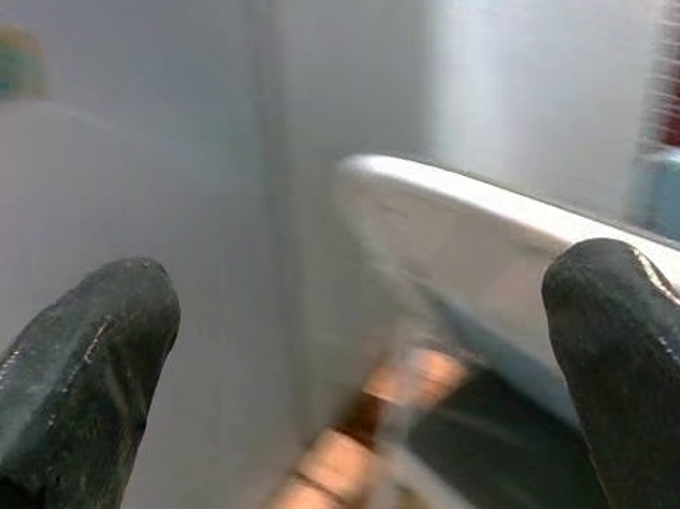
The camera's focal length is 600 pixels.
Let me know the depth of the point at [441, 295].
43.1 centimetres
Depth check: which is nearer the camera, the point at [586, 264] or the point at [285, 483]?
The point at [586, 264]
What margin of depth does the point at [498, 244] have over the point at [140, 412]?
21.6 centimetres
